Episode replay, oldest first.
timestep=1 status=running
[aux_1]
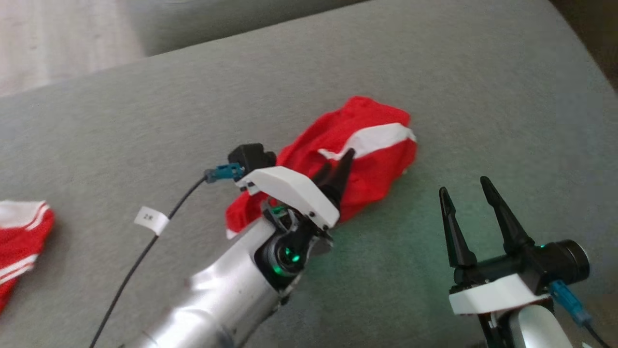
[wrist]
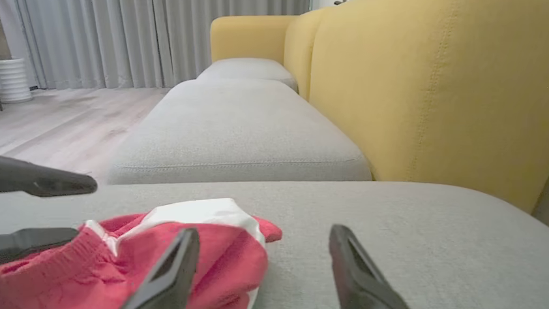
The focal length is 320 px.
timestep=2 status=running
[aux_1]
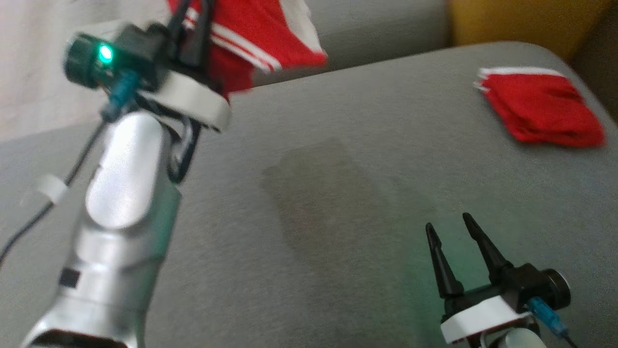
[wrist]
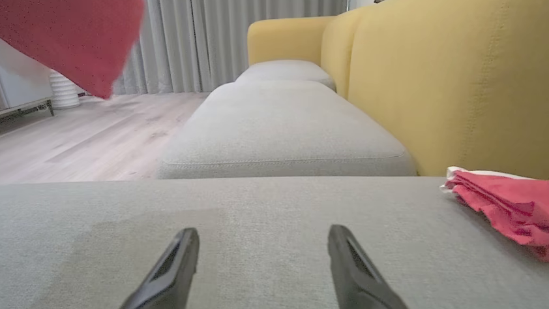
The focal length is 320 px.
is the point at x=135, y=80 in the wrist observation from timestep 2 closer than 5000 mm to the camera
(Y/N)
Y

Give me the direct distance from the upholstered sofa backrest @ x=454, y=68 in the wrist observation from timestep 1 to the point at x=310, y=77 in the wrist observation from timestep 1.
Approx. 1163 mm

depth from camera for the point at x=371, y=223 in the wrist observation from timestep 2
Approx. 327 mm

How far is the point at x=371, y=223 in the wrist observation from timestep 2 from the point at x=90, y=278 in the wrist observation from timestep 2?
Approx. 266 mm

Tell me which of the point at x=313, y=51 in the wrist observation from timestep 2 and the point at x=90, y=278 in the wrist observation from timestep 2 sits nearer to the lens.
The point at x=90, y=278 in the wrist observation from timestep 2

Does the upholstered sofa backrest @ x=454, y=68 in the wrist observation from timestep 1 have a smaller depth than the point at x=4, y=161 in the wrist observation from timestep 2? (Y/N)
Y

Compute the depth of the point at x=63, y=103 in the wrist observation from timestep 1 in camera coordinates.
Approx. 2829 mm

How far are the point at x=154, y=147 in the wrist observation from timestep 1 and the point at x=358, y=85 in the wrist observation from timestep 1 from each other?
Approx. 538 mm

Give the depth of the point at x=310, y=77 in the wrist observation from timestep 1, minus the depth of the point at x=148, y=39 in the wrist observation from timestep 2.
-1903 mm

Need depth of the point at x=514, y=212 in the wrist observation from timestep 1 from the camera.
Approx. 422 mm

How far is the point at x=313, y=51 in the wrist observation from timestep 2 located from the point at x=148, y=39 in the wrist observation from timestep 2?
Approx. 1880 mm

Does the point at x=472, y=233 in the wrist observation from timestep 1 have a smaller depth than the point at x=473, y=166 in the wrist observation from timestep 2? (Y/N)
Y

